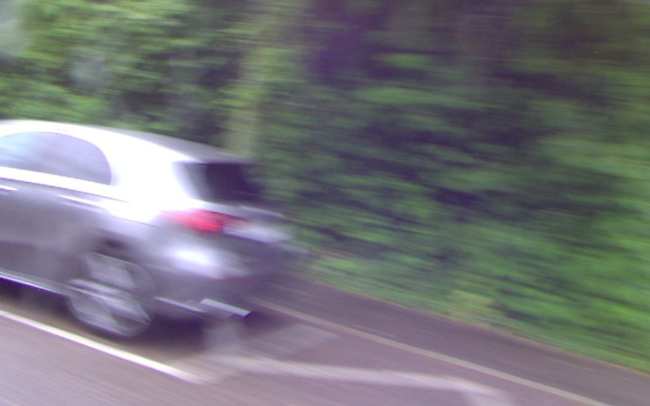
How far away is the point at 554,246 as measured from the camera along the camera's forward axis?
7145 millimetres

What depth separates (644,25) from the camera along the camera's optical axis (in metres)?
6.43

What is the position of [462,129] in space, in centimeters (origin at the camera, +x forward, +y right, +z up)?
(773, 157, 82)

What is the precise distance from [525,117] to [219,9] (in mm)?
4521

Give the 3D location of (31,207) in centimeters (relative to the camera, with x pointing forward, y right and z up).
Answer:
(511, -221, -3)

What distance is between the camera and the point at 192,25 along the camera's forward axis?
966 centimetres

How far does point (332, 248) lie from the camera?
28.6ft

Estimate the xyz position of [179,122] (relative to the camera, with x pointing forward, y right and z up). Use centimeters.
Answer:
(992, -213, 114)

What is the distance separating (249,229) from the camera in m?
5.25

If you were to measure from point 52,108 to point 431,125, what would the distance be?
19.7 ft

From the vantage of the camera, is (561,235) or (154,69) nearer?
(561,235)

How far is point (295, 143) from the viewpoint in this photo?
29.2ft

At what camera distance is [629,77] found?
6.74 meters

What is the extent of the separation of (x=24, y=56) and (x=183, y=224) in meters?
7.04

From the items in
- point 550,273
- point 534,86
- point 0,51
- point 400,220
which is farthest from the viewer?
point 0,51

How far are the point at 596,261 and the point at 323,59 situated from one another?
4.09 meters

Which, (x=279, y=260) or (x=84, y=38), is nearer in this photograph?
(x=279, y=260)

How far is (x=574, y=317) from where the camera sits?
6893 mm

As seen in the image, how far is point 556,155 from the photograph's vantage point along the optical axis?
7203mm

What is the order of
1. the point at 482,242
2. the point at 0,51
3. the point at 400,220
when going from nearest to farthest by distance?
the point at 482,242 → the point at 400,220 → the point at 0,51

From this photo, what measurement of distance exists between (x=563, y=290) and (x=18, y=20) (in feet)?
28.9

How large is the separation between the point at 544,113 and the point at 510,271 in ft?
6.34

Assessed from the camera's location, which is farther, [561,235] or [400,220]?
[400,220]
